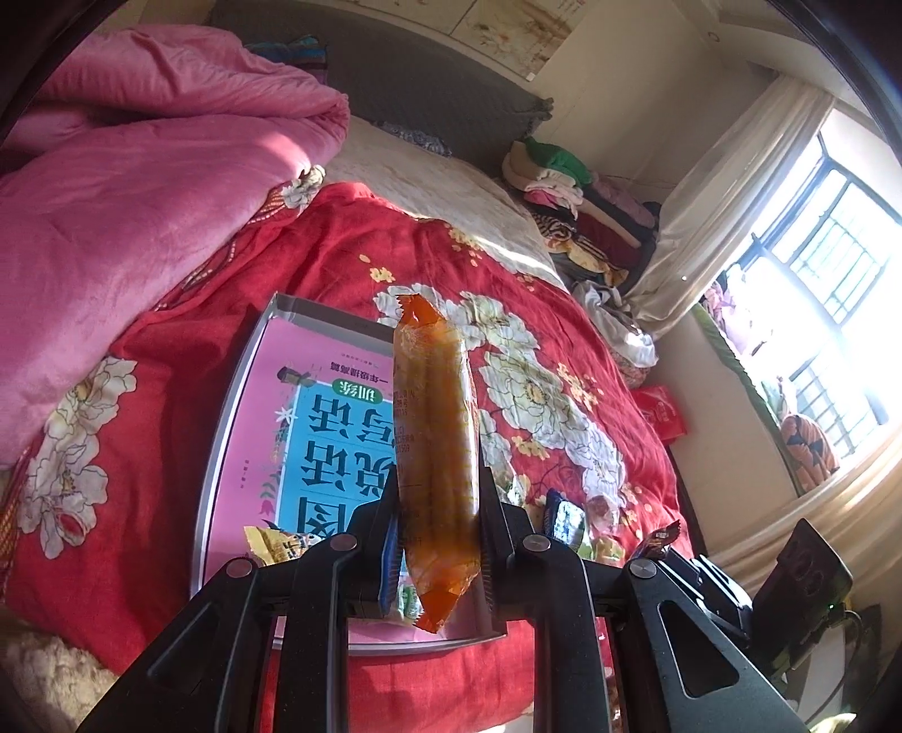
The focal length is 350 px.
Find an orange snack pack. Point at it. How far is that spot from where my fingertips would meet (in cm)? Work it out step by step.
Where the fingertips would meet: at (443, 477), depth ≈ 13.1 cm
Orange snack pack: at (437, 428), depth ≈ 10.2 cm
Ahead = object depth - fingertip depth = 10.2 - 13.1 = -2.9 cm
Right of the fingertips ≈ -0.2 cm
Down from the fingertips ≈ -2.2 cm
Straight-line distance = √(ahead² + right² + down²) = √((-2.9)² + (-0.2)² + (-2.2)²) = 3.6 cm
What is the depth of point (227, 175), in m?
0.335
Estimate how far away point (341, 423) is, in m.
0.298
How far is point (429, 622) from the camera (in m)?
0.088
